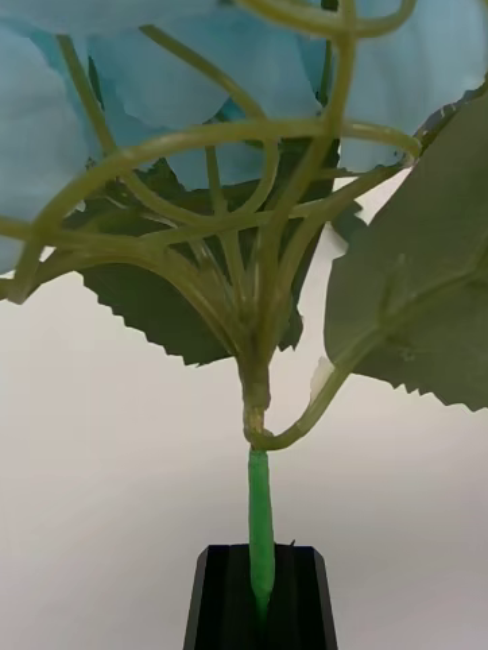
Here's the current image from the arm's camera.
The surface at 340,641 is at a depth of 44 cm.
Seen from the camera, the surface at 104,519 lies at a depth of 41 cm.
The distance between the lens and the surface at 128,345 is 44 cm.
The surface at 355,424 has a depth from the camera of 48 cm.
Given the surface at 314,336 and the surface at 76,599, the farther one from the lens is the surface at 314,336.
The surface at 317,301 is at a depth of 50 cm.
